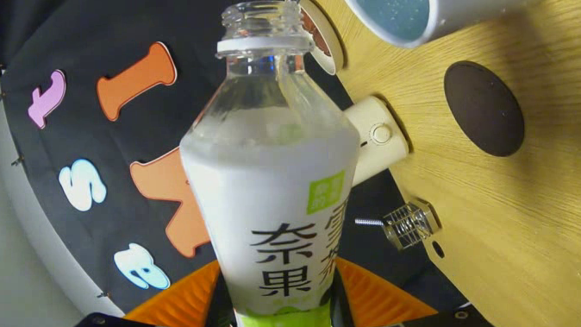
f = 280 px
Prompt: What distance separates the cream cylindrical fitting at (378, 138) from the camera?
Response: About 39.1 cm.

Prompt: What distance separates the round dark brown coaster at (483, 109) from the camera?
Response: About 20.6 cm.

Prompt: What distance separates the spot at pixel (377, 286) from the camera?
Response: About 11.1 cm.

Prompt: What distance separates the spot at pixel (39, 135) from the camera?
Response: About 76.0 cm.

Prompt: What distance separates the spot at pixel (215, 274) from the camera?
Response: About 12.4 cm.

Prompt: What distance separates the spot at pixel (344, 140) from the camera?
Response: About 8.0 cm.

Prompt: Depth reading at the spot at pixel (211, 223)?
Response: About 9.2 cm.

Prompt: Would you say the spot at pixel (269, 212) lies more than 4 cm from where the camera is? (yes/no)
Response: Yes.

